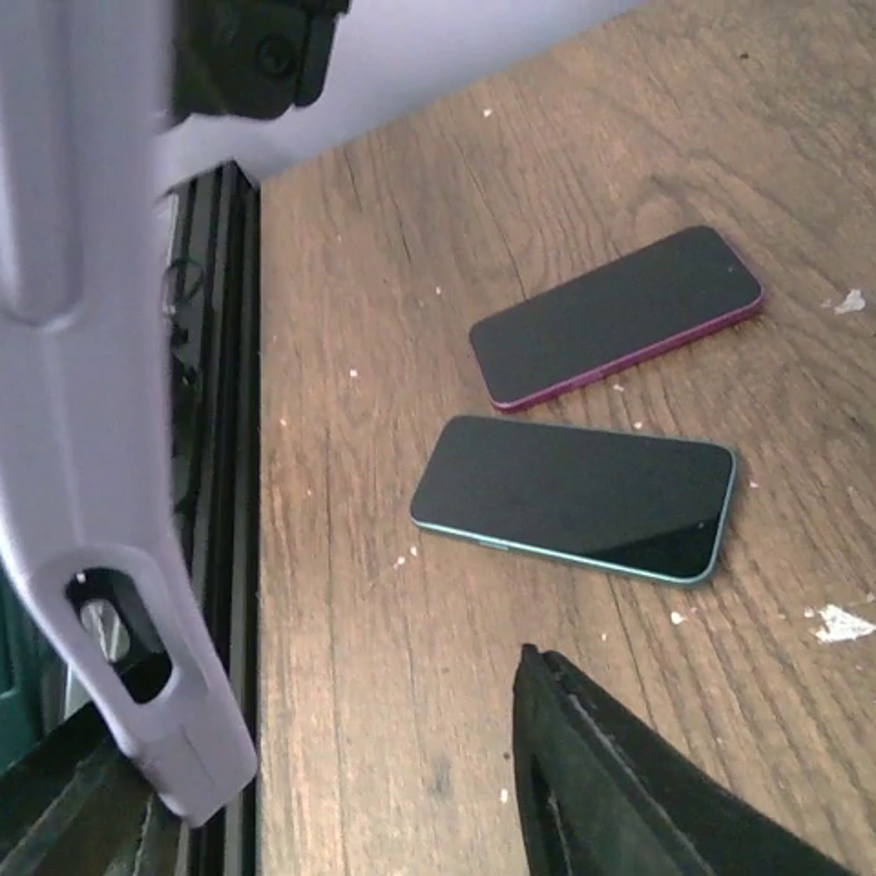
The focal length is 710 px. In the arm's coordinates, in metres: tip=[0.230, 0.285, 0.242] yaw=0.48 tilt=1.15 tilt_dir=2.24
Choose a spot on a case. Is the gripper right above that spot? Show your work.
Case: at (35, 367)
Spot straight below the gripper: (355, 695)
Error right in the image ≈ 0.007 m (measured parallel to the ground, though from here the point appears left of the landing spot)
Error up in the image ≈ -0.002 m
Image right, in the arm's axes = (cos(yaw), sin(yaw)) = (cos(0.48), sin(0.48)) = (0.887, 0.462)
Image up, in the arm's axes = (-sin(yaw), cos(yaw)) = (-0.462, 0.887)
Move = error right * image right + error up * image up = 0.007 * (0.887, 0.462) + (-0.002) * (-0.462, 0.887) = (0.007, 0.001) m
New position = tip + move = (0.230, 0.285) + (0.007, 0.001) = (0.237, 0.286) m
Length of the move = sqrt(0.007^2 + 0.001^2) = 0.007 m
Lined up (within 0.02 m)? 0.007 < 0.02, so yes
